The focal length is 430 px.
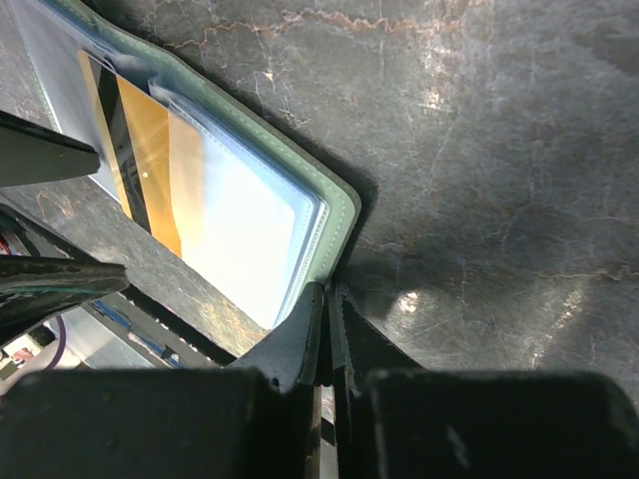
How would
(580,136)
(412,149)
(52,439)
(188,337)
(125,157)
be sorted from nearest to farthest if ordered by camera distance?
(52,439)
(580,136)
(412,149)
(125,157)
(188,337)

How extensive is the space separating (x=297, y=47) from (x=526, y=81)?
0.171ft

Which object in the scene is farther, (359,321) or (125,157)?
(125,157)

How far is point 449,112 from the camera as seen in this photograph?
0.087 metres

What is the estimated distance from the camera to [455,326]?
4.92 inches

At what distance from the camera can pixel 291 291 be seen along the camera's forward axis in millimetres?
161

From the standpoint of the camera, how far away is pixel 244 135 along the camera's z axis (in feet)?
0.416

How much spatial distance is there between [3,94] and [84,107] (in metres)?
0.117

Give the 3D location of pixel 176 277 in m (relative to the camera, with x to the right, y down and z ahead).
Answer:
(-0.082, 0.022, 0.251)

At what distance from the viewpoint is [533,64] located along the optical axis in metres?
0.072

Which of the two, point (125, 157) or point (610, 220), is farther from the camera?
point (125, 157)

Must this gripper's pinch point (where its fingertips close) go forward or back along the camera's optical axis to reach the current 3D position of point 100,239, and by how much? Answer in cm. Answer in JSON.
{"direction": "forward", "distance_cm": 15.3}

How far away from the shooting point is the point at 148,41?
0.435 ft

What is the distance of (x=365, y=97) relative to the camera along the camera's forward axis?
9.7 cm

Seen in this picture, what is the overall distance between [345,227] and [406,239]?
0.017m

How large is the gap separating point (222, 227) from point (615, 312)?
0.405 feet

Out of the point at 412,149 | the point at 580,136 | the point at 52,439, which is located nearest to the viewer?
the point at 52,439

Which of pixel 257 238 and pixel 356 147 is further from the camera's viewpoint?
pixel 257 238

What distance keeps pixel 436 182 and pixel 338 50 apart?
37 millimetres

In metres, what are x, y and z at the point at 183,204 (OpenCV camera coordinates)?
(-0.052, -0.013, 0.166)

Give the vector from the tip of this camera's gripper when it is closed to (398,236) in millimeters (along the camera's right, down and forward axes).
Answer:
(19, -19, -32)

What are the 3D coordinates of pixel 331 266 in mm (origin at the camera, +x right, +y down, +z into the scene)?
(4, 9, 135)

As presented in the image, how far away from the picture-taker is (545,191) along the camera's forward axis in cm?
8.4

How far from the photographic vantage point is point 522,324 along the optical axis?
109 millimetres

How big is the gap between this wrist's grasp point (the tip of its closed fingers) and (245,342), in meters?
0.114

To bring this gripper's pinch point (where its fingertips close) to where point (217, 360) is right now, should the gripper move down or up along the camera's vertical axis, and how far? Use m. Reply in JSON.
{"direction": "down", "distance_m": 0.069}

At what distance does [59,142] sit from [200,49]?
8.1 cm
